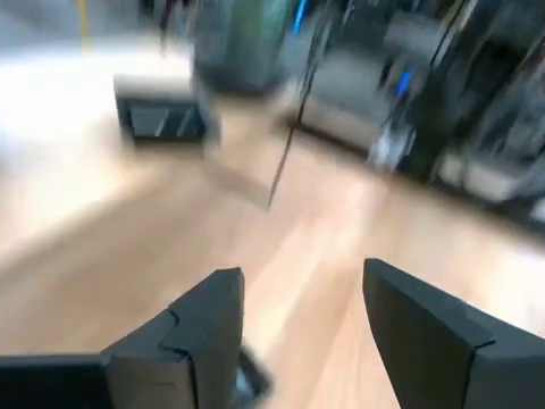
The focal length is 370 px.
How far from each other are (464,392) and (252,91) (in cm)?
29.2

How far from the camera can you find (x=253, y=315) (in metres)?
0.342

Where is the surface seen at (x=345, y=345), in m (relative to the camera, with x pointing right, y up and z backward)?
(0.067, -0.130, -0.336)

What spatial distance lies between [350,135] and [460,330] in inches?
26.52

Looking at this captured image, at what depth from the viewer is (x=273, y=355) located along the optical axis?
1.025 feet

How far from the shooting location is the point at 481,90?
33.9 cm

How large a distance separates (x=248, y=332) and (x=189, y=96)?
20.5 centimetres

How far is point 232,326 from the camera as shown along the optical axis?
0.280 feet

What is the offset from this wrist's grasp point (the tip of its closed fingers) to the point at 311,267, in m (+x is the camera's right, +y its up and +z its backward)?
(0.035, -0.051, -0.304)

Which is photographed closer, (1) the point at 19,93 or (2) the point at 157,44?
(1) the point at 19,93

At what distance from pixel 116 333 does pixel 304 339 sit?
6.40 inches

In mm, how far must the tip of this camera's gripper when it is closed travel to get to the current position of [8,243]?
136

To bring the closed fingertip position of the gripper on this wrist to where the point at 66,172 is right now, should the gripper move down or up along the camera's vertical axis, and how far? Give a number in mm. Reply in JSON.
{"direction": "up", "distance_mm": 39}

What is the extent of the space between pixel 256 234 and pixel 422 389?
0.370 m

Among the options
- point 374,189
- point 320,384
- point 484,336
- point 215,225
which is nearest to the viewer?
point 484,336

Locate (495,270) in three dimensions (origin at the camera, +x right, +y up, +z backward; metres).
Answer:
(0.295, -0.088, -0.487)

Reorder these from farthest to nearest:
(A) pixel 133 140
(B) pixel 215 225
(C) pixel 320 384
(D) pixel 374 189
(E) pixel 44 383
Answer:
(D) pixel 374 189, (B) pixel 215 225, (C) pixel 320 384, (A) pixel 133 140, (E) pixel 44 383

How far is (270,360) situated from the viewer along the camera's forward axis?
307 mm

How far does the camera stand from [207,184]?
0.507 meters

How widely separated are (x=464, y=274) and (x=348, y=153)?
0.288 meters

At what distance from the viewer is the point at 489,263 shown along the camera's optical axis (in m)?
0.499

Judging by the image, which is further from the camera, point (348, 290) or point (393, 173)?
point (393, 173)

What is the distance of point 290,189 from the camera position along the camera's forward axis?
541 millimetres

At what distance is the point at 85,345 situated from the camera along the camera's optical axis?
28.1 cm

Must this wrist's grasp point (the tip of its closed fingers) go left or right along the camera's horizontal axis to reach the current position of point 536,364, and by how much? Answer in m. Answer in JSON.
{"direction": "right", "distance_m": 0.025}

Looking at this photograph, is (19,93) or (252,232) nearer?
(19,93)

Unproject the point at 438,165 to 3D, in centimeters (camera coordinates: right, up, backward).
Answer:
(27.4, 6.4, -60.9)
